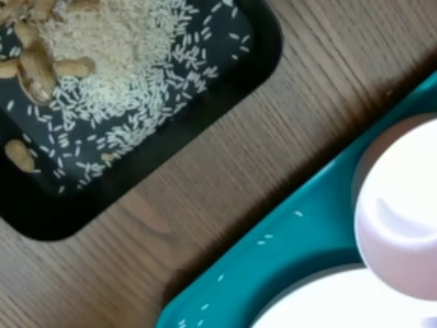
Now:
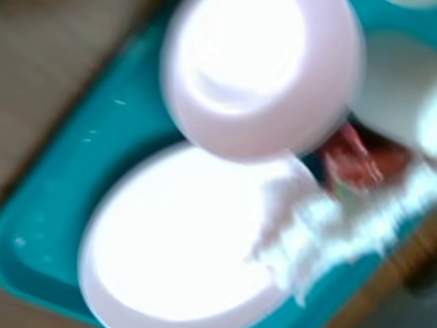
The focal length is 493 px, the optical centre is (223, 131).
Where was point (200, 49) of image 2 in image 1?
[384, 177]
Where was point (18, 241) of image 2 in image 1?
[181, 323]
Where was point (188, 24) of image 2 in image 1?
[385, 158]
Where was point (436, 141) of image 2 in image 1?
out of view
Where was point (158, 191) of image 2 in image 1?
[316, 304]
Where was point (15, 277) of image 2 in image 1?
out of view
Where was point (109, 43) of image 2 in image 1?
[301, 159]
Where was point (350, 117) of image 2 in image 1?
out of view
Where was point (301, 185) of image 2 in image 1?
out of view
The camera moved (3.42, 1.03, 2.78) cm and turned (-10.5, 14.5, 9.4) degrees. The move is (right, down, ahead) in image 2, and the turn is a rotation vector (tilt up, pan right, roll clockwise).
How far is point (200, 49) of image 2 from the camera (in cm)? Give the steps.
In image 1: (384, 177)
Lens distortion: small
Without the rotation = (384, 177) rotated by (10.5, -14.5, -9.4) degrees = (252, 71)
Parallax in x = 252 - 200 = 52 px
Pixels from centre = 252 - 223 = 29 px
Depth = (focal length * move right - pixels from centre * move ahead) / parallax = (493 * 3.42 - 29 * 2.78) / 52 = (1686.06 - 80.62) / 52 = 1605.44 / 52 = 30.9 cm
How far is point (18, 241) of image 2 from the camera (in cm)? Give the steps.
In image 1: (181, 323)
Lens distortion: small
Without the rotation = (181, 323) rotated by (10.5, -14.5, -9.4) degrees = (81, 245)
Parallax in x = 81 - 18 = 63 px
Pixels from centre = 81 - 223 = -142 px
Depth = (focal length * move right - pixels from centre * move ahead) / parallax = (493 * 3.42 - (-142) * 2.78) / 63 = (1686.06 - (-394.76)) / 63 = 2080.82 / 63 = 33.0 cm
